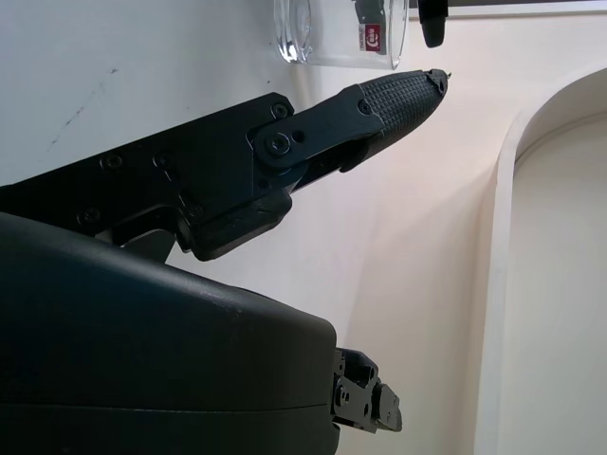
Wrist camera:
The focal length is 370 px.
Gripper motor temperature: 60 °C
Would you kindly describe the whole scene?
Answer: A black robotic gripper with a textured fingertip reaches over a pale, whitish surface. A clear, transparent container with a small red label visible in it is at the top, and part of a white, rounded-edged tray or basin is on the right. Another dark mechanical part shows near the bottom.
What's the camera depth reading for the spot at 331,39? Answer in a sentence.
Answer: I'd say 26.1 centimetres.
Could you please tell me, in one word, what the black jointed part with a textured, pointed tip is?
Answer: Gripper
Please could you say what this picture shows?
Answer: The picture shows a black robotic gripper above a pale surface, with a clear container at the top and a white, rounded-edged tray or basin on the right.
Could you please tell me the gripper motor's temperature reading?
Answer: The gripper motor's temperature reading is 60 °C.
